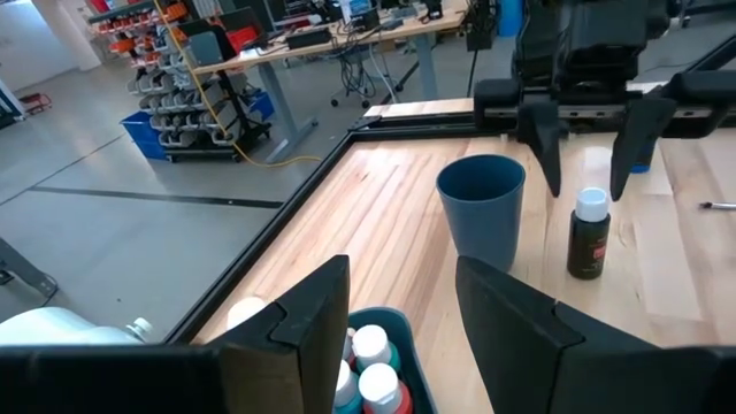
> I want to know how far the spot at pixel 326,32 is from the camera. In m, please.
2.263 m
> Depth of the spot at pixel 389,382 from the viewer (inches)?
10.1 in
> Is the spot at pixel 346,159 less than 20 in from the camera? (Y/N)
N
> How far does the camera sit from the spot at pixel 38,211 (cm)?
344.2 cm
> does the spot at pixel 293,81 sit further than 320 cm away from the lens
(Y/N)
Y
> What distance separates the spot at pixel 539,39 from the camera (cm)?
54.9 cm
